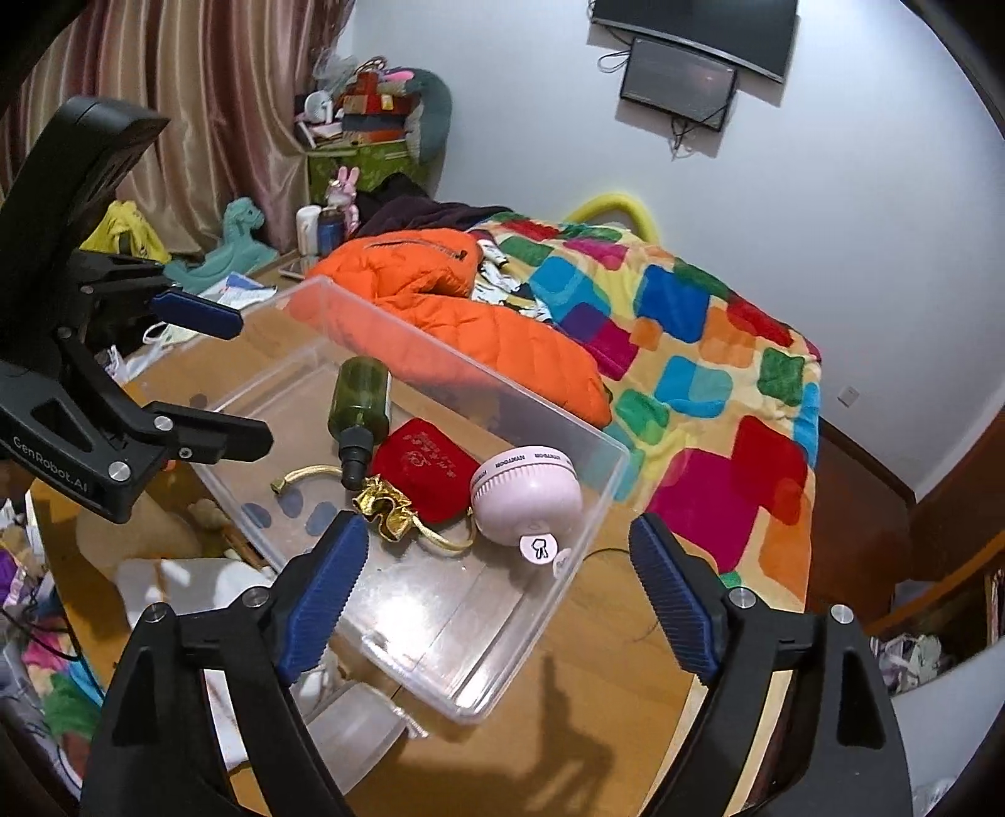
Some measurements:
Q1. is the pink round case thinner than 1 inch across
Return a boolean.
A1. false

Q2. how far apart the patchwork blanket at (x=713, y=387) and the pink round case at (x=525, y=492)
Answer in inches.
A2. approximately 20.0 inches

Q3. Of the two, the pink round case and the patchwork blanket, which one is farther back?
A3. the patchwork blanket

